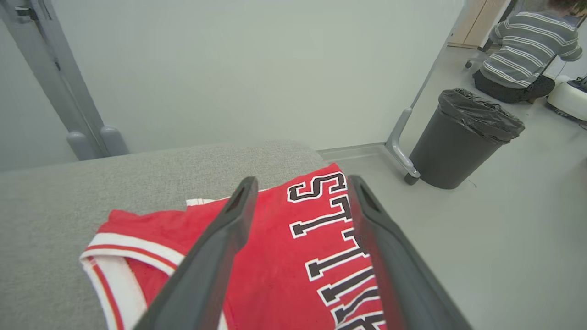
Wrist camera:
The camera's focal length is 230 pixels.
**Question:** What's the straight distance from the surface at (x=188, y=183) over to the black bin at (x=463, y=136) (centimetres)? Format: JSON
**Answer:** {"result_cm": 82.8}

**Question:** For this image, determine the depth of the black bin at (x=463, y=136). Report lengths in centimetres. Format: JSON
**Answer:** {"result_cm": 73.0}

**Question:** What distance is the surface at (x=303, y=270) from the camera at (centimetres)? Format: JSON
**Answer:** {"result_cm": 17.9}

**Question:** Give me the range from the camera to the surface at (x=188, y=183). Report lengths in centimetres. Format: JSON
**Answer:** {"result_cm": 28.9}

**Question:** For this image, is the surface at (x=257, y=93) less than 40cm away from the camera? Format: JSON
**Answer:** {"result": false}

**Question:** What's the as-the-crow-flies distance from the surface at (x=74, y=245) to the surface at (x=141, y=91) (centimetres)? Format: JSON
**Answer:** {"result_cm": 40.6}

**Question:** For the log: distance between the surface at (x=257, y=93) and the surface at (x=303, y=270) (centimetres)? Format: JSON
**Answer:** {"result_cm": 53.5}

